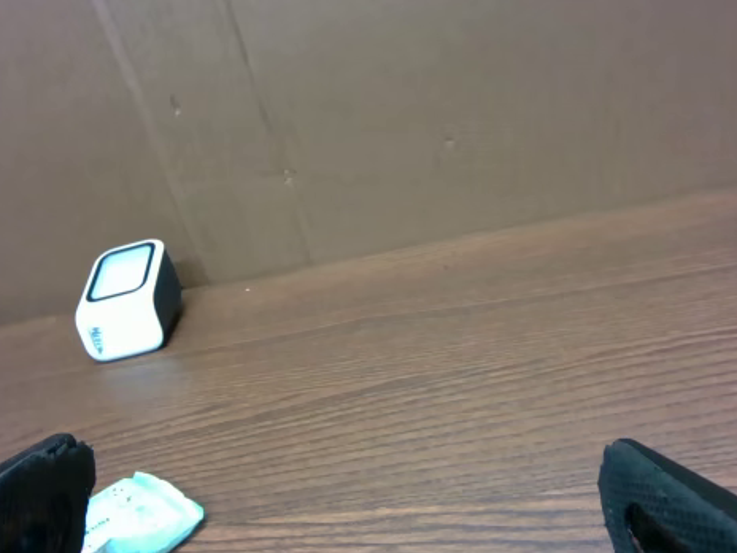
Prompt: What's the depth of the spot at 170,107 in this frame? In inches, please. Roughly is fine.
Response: 23 in

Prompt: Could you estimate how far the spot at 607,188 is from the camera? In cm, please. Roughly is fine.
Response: 58 cm

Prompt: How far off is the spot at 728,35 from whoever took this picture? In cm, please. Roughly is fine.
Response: 50 cm

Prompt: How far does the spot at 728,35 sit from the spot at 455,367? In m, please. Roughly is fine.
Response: 0.43 m

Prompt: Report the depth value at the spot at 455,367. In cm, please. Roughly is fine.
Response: 41 cm

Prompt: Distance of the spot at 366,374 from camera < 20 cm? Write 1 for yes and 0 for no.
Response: 0

